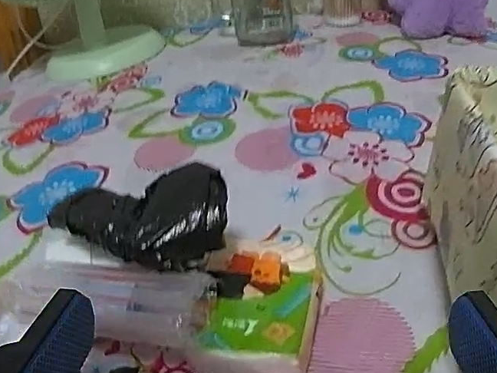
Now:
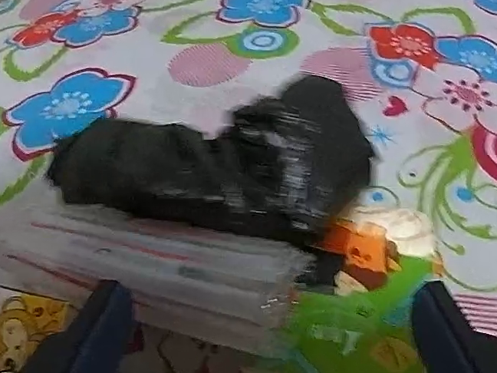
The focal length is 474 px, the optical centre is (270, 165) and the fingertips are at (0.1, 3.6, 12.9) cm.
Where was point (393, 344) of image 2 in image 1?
[279, 326]
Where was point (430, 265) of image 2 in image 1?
[312, 277]
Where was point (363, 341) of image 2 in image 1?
[259, 326]
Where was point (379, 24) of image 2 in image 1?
[301, 105]
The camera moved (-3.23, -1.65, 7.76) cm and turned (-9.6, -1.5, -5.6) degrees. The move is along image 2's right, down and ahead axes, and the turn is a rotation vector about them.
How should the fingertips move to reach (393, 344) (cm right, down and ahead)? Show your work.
Same point in image 1: (279, 326)
Lens distortion: too large to triangulate
Depth ≈ 13.0 cm
Right of the camera ≈ 3.6 cm
Down from the camera ≈ 5.3 cm
From the fingertips = (right, down, depth) - fingertips = (3.6, 5.3, 13.0) - (0.1, 3.6, 12.9) = (3.5, 1.7, 0.1) cm
Would closing now pinch that exact spot? maybe
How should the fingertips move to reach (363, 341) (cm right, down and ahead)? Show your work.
Same point in image 1: (259, 326)
Lens distortion: large, but it has little effect on this depth
With the camera's turn undone = (259, 326) rotated by (9.6, 1.5, 5.6) degrees = (260, 240)
Shift in x = 260 - 363 = -103 px
Pixels from centre = 260 - 270 = -10 px
Depth = (focal length × move right - pixels from centre × move ahead) / shift = (474 × (-3.23) - (-10) × 7.76) / (-103) = (-1531.02 - (-77.6)) / (-103) = -1453.42 / (-103) = 14.1 cm
Right of the camera ≈ 2.9 cm
Down from the camera ≈ 5.6 cm
From the fingertips = (right, down, depth) - fingertips = (2.9, 5.6, 14.1) - (0.1, 3.6, 12.9) = (2.8, 2.0, 1.2) cm
Would closing now pinch that exact spot? no
